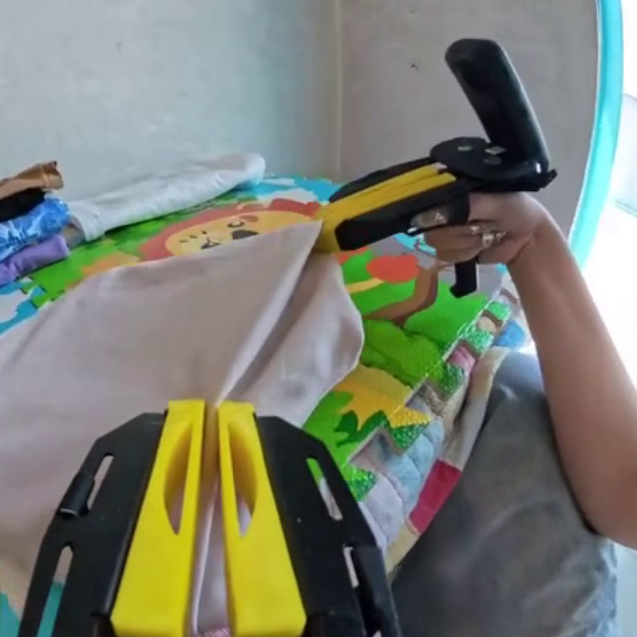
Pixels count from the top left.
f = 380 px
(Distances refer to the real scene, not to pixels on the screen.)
The estimated distance from the spot at (368, 467) to the spot at (246, 123) is 137.8 cm.
Seen from the camera, the spot at (408, 265) lies at a depth of 49.3 cm.
The range from the camera to the spot at (396, 392) is 29.9 cm.
